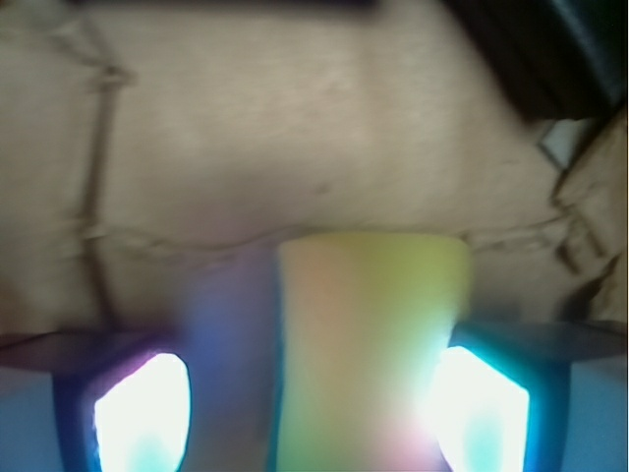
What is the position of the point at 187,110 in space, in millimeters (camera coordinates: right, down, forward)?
(-25, -29, 72)

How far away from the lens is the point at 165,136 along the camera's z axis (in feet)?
0.24

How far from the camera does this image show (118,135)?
0.232 ft

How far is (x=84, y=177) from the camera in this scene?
7.1cm

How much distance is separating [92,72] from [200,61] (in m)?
0.02

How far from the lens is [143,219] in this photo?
7.4cm

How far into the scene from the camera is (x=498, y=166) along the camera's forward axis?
82 millimetres

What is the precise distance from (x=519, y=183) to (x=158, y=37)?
9.5 centimetres

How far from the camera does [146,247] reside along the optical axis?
0.07 m

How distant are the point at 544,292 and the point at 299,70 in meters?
0.09

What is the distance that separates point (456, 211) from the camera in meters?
0.08

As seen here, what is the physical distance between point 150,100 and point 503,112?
8.6 cm

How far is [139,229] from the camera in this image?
2.90 inches

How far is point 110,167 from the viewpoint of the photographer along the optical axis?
7.1cm

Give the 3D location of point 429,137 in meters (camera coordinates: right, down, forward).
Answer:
(0.033, -0.026, 0.080)

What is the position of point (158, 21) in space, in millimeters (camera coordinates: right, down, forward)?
(-31, -48, 67)

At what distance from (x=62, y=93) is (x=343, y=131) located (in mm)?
65

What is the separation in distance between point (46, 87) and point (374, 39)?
7.6cm
